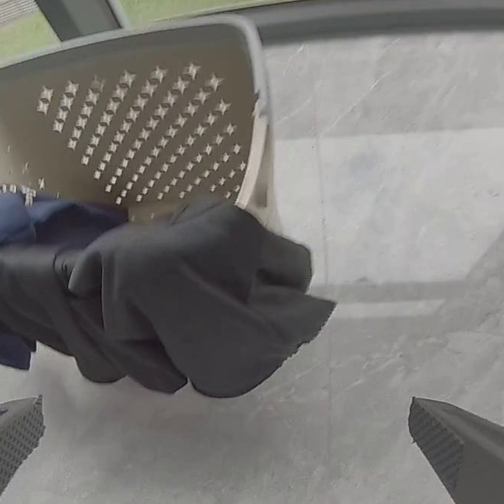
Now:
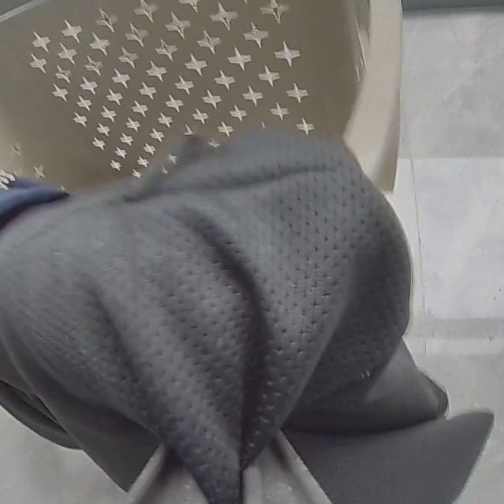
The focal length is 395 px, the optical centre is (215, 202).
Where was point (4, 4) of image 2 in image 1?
[19, 67]
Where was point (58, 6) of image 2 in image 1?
[63, 72]
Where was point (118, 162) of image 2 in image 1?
[99, 173]
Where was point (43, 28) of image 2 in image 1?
[50, 85]
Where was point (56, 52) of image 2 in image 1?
[58, 101]
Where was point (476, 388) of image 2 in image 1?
[364, 318]
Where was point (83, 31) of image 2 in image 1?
[81, 88]
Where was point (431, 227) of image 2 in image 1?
[332, 209]
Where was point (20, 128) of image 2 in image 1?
[28, 153]
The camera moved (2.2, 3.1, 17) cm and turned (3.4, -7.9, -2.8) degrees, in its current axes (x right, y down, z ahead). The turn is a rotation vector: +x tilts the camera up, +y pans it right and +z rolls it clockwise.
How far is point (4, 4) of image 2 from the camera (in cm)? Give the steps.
In image 1: (19, 67)
Lens distortion: too large to triangulate
Depth ≈ 30.9 cm
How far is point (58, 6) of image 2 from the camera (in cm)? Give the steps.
In image 1: (63, 72)
Lens distortion: too large to triangulate
Depth ≈ 30.5 cm
